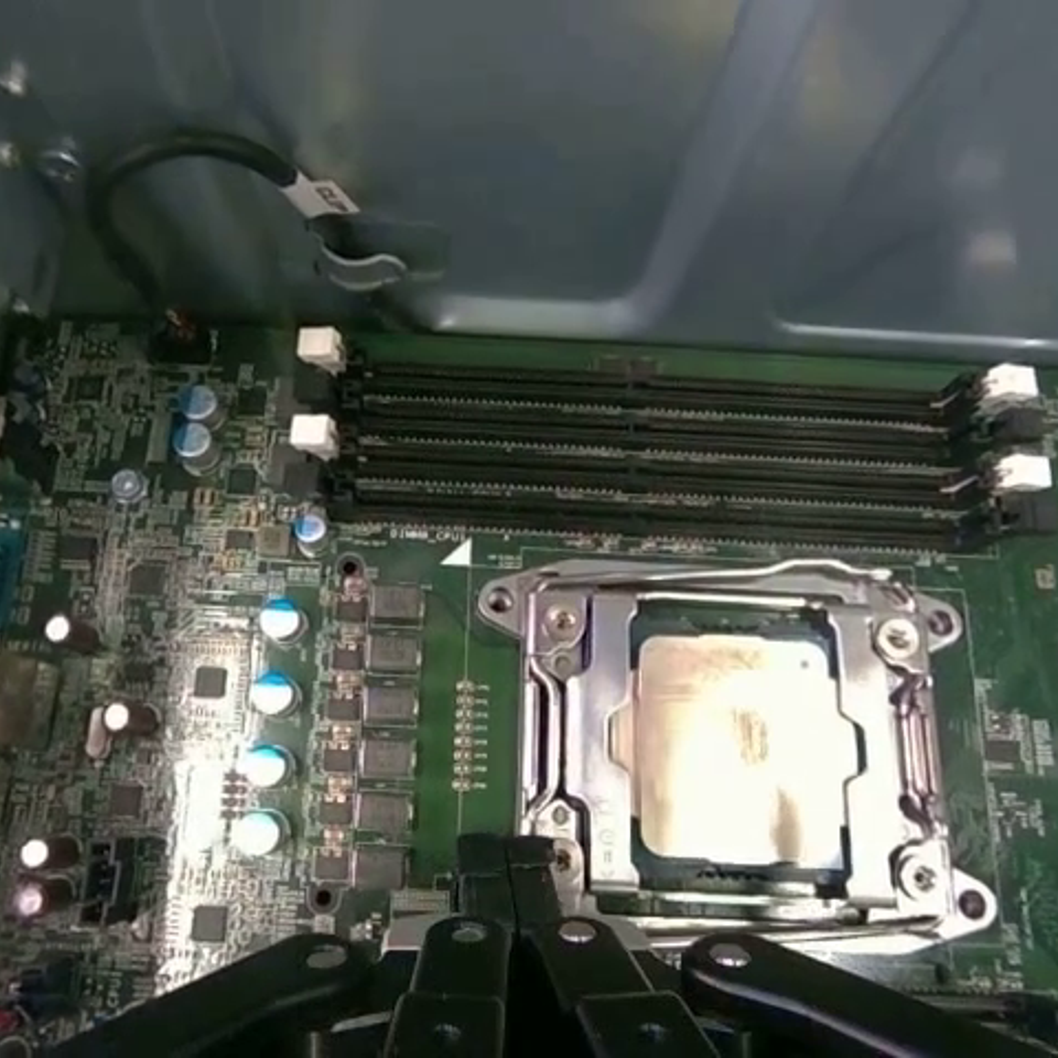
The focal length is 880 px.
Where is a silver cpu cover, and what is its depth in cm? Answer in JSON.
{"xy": [728, 761], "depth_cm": 16.9}
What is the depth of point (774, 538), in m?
0.19
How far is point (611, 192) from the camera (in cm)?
16.1
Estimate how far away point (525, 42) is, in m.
0.13
